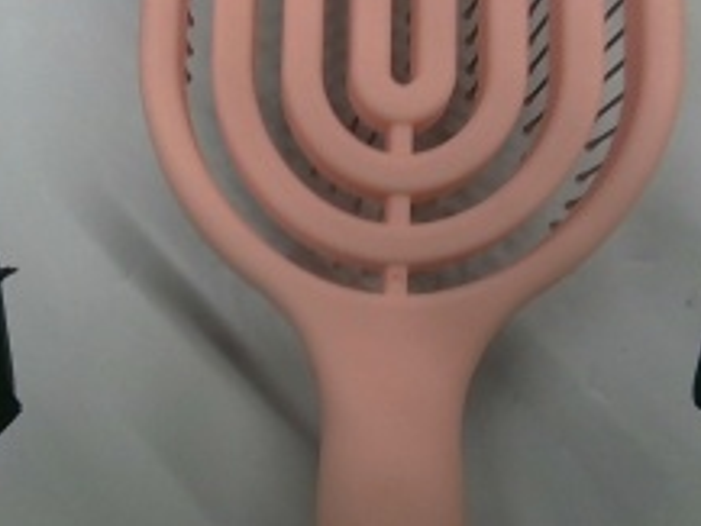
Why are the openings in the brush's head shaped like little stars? They aren't stars; the openings are curved, nested U-shaped slots.
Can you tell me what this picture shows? A pink vented hairbrush lies on a plain greyish surface, with dark gripper tips just visible at the left and right edges.
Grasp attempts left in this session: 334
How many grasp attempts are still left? 334 grasp attempts
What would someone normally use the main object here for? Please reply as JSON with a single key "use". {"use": "brushing and detangling hair"}
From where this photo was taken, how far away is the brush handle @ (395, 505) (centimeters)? 9.7 centimetres
